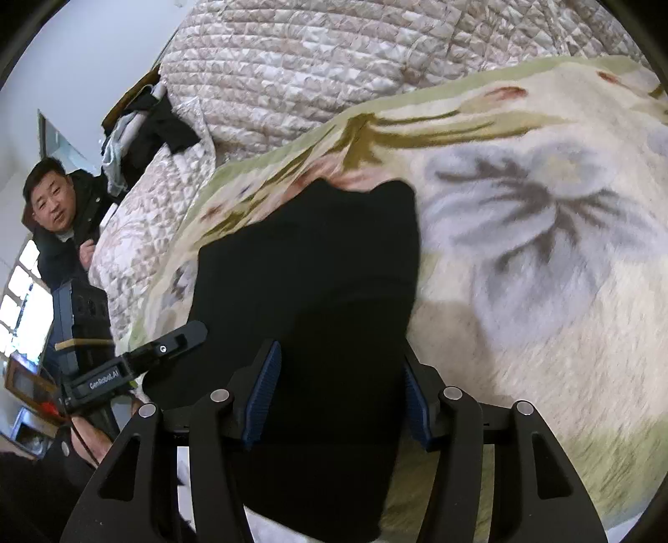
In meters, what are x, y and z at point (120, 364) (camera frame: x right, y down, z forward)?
(-0.138, 0.055, 0.119)

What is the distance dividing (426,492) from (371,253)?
12.7cm

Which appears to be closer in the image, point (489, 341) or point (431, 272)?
point (489, 341)

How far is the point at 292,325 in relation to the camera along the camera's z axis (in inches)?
5.48

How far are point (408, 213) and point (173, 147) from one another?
2.020 feet

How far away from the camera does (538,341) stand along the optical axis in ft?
0.26

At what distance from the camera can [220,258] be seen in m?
0.21

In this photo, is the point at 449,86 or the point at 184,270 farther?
the point at 184,270

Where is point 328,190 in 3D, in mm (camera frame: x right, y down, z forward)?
(-3, -75, 205)

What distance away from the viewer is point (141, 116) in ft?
1.46

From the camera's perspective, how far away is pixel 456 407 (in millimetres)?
65

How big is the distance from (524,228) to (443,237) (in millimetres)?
51

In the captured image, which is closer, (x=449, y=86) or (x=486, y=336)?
(x=486, y=336)

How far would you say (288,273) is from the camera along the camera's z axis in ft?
0.53

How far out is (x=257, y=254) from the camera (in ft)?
0.62

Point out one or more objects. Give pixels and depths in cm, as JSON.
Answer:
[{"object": "pants", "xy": [317, 259], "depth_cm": 15.9}]

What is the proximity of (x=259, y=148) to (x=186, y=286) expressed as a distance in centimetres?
36.6

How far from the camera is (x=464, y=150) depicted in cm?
17.2
